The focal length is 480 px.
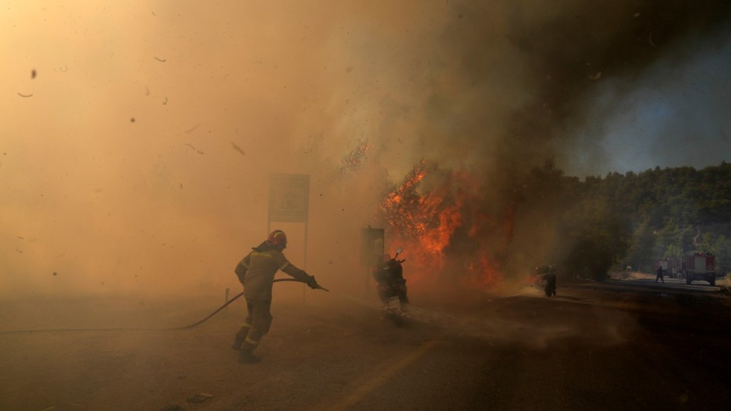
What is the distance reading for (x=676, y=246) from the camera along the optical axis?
6488 cm

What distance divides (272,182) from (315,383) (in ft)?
21.9

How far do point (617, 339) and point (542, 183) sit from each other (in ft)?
68.1

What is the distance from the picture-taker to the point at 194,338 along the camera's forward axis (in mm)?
7117

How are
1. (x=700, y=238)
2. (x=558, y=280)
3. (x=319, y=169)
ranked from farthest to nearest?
(x=700, y=238)
(x=558, y=280)
(x=319, y=169)

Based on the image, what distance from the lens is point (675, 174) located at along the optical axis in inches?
2707

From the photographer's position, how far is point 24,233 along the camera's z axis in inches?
548

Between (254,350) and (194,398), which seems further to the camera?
(254,350)

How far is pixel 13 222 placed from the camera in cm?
1392

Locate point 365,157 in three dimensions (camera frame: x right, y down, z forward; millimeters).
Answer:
(18, -2362, 23547)

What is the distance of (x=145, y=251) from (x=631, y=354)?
14.2 m

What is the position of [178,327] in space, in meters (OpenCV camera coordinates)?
(-2.99, 1.96, 7.63)

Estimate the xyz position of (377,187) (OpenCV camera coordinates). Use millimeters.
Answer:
(594, -864, 22969)

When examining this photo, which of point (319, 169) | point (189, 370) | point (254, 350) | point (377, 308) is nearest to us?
point (189, 370)

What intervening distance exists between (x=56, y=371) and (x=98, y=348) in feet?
3.39

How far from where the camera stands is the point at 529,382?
5113 millimetres

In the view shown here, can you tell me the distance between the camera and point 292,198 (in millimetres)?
11055

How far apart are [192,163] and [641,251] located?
73683mm

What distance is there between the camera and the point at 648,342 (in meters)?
7.99

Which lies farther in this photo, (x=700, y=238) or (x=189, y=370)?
(x=700, y=238)

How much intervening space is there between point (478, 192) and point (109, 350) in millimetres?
18955

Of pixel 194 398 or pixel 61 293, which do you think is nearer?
pixel 194 398

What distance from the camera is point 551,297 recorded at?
1778cm
